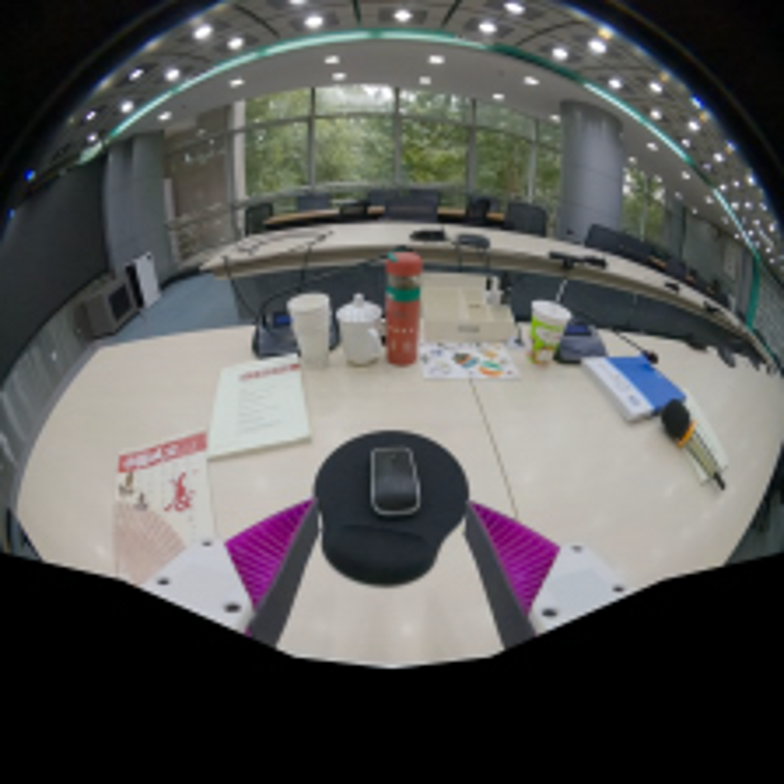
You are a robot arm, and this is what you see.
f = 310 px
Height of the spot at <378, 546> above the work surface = 0.018 m
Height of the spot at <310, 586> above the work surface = 0.000 m
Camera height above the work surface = 0.360 m
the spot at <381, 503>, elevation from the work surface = 0.022 m
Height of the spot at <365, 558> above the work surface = 0.017 m
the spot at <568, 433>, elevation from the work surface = 0.000 m
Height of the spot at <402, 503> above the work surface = 0.023 m
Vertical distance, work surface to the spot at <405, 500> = 0.023 m
